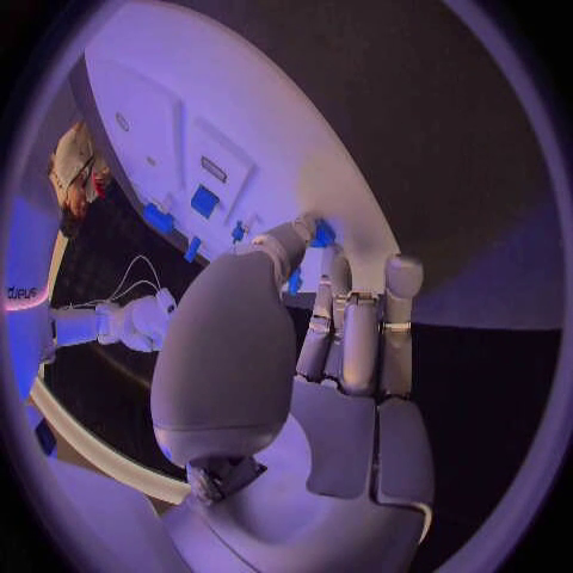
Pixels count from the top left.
The depth of point (x=419, y=251) is 4.1 inches.
The depth of point (x=336, y=155) is 3.1 inches.
The depth of point (x=239, y=119) is 3.0 inches.
The depth of point (x=399, y=219) is 3.7 inches.
